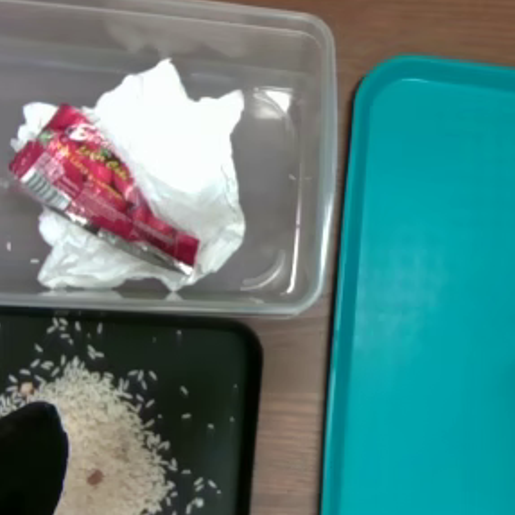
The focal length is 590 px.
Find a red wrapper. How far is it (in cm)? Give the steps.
Pixel: (67, 167)
Endpoints: (37, 135), (167, 265)
Apparent size = sqrt((167 - 37)^2 + (265 - 135)^2) = 184 px
True size: about 11.7 cm
Depth = focal length * true size / apparent size = 590 * 11.7 / 184 = 37.5 cm
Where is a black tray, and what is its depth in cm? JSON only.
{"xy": [203, 352], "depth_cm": 42.3}
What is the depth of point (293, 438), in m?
0.428
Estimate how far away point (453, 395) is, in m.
0.448
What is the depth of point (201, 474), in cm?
41.3
